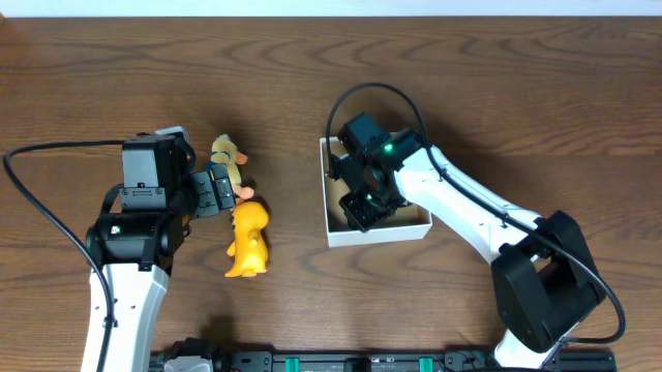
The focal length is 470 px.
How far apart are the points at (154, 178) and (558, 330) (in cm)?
44.8
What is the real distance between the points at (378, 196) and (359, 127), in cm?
10.8
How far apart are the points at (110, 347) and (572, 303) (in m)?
0.44
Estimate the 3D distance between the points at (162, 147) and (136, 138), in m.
0.04
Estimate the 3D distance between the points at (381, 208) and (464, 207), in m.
0.23
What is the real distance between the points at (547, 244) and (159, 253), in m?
0.40
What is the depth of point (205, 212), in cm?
66.2
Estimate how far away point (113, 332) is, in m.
0.43
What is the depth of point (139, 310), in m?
0.45
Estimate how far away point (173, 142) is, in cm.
55.2
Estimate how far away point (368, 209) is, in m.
0.74
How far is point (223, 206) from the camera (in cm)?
68.2
